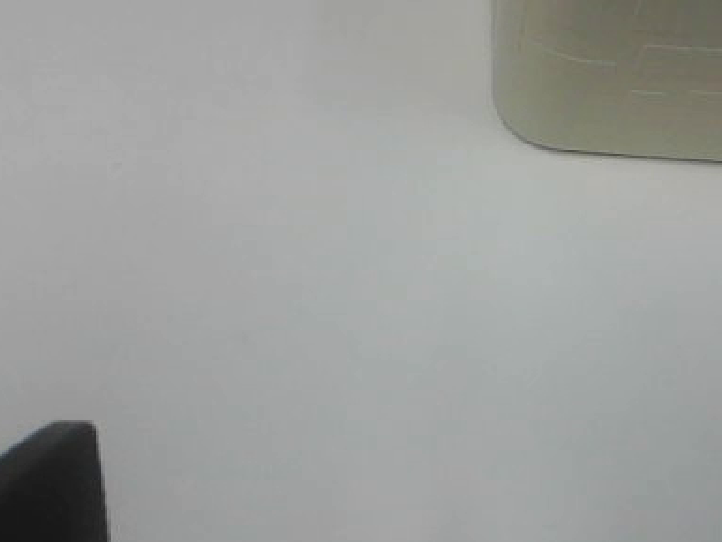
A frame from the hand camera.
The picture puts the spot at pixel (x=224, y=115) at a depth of 43.0 cm.
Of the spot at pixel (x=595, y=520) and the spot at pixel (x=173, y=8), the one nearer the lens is the spot at pixel (x=595, y=520).
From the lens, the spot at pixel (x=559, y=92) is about 38.2 cm away.
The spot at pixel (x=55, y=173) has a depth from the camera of 41.2 cm.
